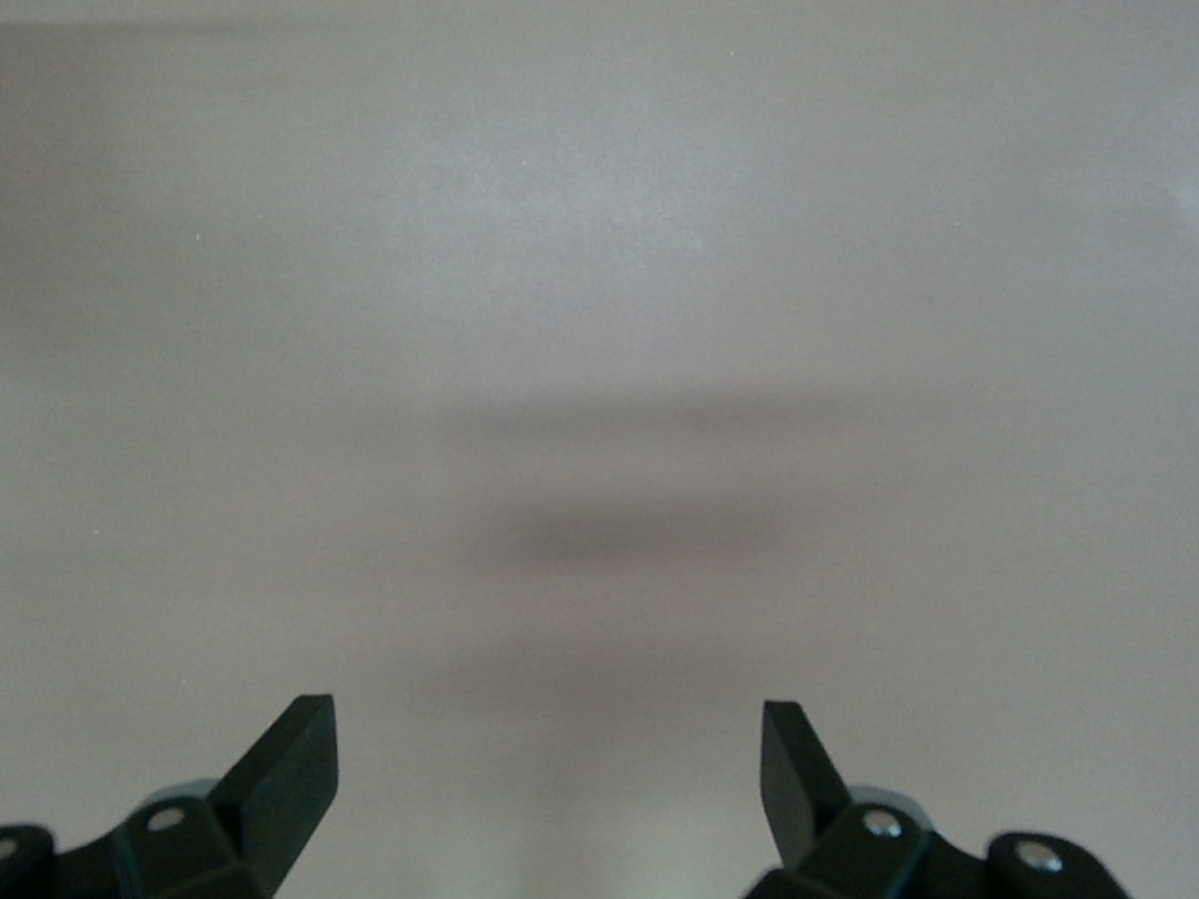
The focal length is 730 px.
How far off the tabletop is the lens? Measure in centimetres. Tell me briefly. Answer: The lens's height over the tabletop is 53.8 centimetres.
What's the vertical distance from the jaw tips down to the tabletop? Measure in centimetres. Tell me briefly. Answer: The fingertips are 39.0 centimetres off the tabletop.
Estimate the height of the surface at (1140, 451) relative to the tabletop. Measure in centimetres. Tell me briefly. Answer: Relative to the tabletop, the height of the surface at (1140, 451) is 0.0 centimetres.
